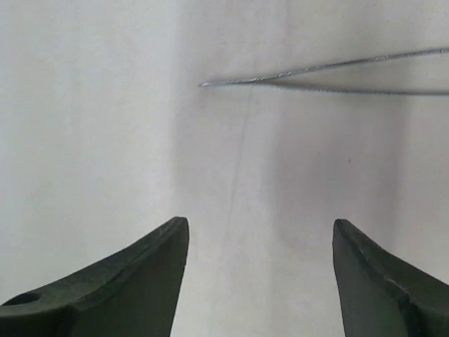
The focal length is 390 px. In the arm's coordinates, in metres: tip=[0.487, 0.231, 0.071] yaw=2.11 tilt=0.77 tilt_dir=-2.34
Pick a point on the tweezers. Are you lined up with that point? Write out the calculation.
Tweezers: at (266, 80)
Where the gripper would land if lowered vertically: (285, 205)
Offset right in the image ≈ -0.010 m
Offset up in the image ≈ 0.061 m
Image right, in the arm's axes = (cos(yaw), sin(yaw)) = (cos(2.11), sin(2.11)) = (-0.513, 0.858)
Image up, in the arm's axes = (-sin(yaw), cos(yaw)) = (-0.858, -0.513)
Move = offset right × image right + offset up × image up = -0.010 × (-0.513, 0.858) + 0.061 × (-0.858, -0.513) = (-0.047, -0.040) m
Target = tip + move = (0.487, 0.231) + (-0.047, -0.040) = (0.440, 0.191) m
Length of the move = √((-0.047)² + (-0.040)²) = 0.062 m
Lined up (within 0.02 m)? 0.062 ≥ 0.02, so no
